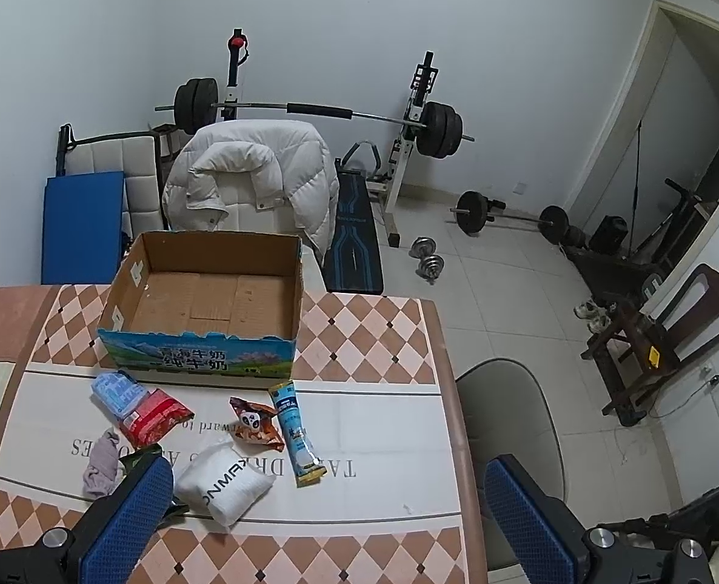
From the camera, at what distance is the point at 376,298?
0.782 meters

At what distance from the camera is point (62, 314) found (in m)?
0.590

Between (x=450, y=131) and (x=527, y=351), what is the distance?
116.1 cm

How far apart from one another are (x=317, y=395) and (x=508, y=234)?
7.602ft

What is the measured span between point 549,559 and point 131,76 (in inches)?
78.36

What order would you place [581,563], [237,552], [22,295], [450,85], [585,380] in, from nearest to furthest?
[581,563] → [237,552] → [22,295] → [585,380] → [450,85]

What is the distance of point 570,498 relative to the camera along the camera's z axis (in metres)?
1.228

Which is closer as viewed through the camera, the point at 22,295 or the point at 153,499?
the point at 153,499

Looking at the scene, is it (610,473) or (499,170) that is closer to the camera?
(610,473)

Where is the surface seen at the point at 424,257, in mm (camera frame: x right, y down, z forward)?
(352, -193, 2030)

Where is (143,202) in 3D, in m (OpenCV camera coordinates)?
(-0.721, -0.331, 1.108)

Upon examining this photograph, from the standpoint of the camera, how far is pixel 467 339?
1.716 m

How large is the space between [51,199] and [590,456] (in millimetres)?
2389

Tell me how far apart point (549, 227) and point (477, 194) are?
0.809m

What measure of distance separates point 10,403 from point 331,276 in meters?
1.362

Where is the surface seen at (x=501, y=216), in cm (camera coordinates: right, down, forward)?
(106.2, -59.0, 263.9)

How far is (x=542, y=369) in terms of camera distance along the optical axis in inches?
66.75

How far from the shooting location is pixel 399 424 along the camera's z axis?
1.931 ft

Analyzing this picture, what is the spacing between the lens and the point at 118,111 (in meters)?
1.277

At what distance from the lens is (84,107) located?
3.267 feet

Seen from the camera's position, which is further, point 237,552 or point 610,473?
point 610,473

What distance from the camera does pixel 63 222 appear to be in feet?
2.996

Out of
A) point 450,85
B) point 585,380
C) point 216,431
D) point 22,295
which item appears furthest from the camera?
point 450,85
